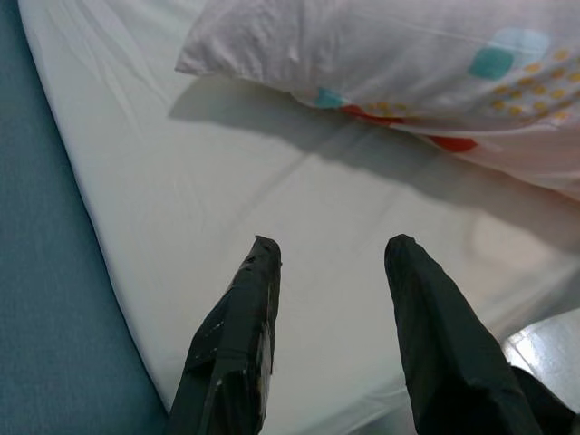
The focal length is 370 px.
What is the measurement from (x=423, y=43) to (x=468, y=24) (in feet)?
0.10

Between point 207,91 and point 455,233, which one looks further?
point 207,91

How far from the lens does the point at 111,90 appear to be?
0.48 m

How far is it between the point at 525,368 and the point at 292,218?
25.97 inches

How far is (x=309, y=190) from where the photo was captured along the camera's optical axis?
379 millimetres

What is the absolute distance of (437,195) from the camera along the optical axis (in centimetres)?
35.3

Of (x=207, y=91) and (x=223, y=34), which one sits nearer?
(x=223, y=34)

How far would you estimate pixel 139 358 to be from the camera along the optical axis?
0.35 m

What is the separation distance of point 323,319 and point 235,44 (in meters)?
0.27

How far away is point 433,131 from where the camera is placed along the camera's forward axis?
311 mm

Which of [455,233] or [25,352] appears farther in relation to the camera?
[455,233]

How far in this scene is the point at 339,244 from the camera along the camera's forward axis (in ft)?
1.15

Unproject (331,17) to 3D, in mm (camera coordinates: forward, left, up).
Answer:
(295, -31, 159)

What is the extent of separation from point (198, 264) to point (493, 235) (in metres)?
0.28

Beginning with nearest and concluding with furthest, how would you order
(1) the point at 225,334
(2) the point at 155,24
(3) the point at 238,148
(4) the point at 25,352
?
(1) the point at 225,334
(4) the point at 25,352
(3) the point at 238,148
(2) the point at 155,24

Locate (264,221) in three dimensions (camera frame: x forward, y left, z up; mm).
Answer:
(373, 28, -5)

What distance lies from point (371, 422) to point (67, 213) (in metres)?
0.37

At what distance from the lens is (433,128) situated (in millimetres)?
309

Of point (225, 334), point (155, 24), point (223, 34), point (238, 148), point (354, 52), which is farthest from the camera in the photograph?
point (155, 24)

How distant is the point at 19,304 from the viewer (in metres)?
0.27

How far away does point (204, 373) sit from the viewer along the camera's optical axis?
6.3 cm

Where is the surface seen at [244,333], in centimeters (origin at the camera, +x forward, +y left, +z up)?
(6.7, 0.9, -2.1)

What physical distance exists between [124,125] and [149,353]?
274 mm
